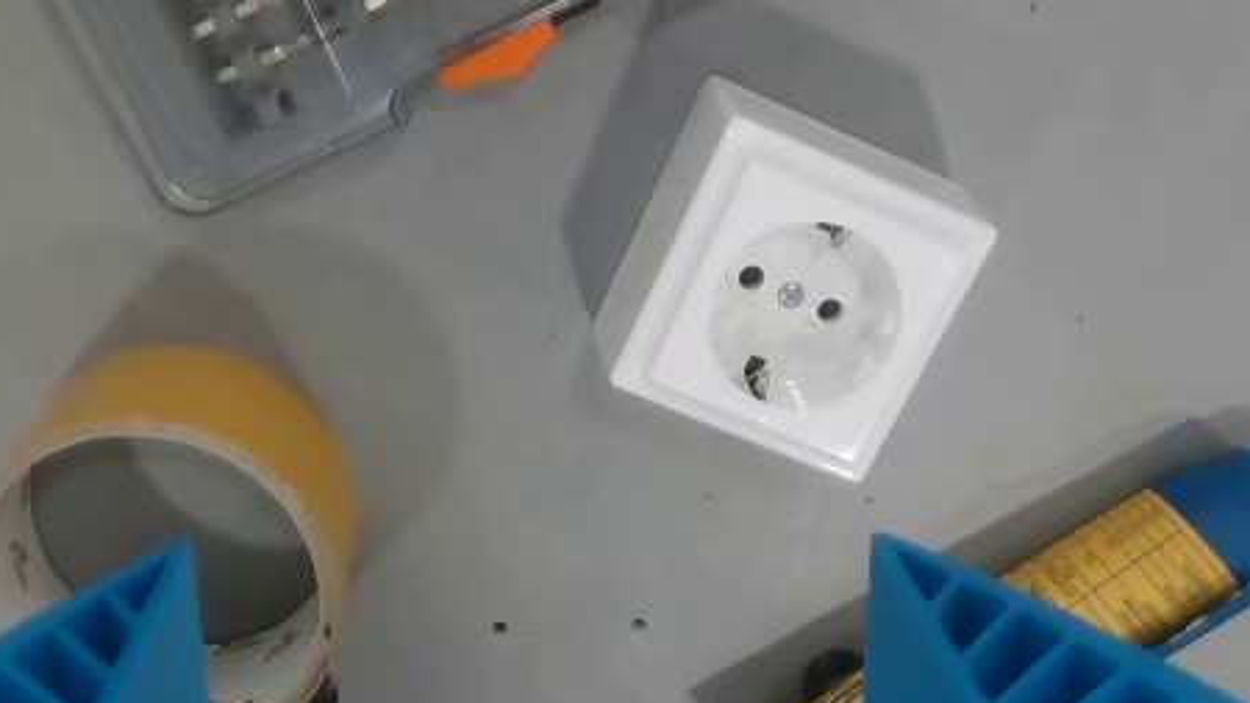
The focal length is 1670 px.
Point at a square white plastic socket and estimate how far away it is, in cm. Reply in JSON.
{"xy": [801, 265], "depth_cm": 36.0}
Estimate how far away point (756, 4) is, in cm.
36.8
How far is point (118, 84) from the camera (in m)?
0.36
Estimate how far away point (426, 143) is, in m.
0.38
